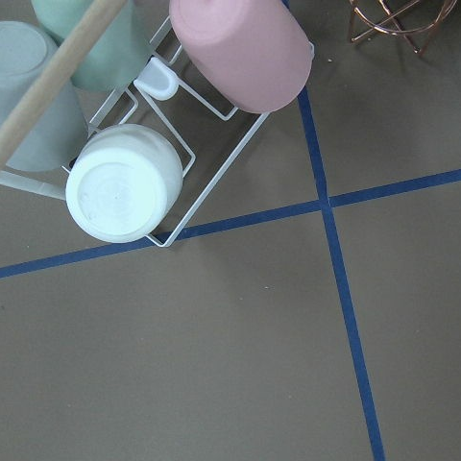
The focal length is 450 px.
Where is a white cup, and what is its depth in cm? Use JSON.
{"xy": [123, 186], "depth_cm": 25.7}
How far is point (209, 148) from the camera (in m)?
0.412
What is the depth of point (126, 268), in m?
0.419
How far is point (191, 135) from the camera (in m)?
0.414
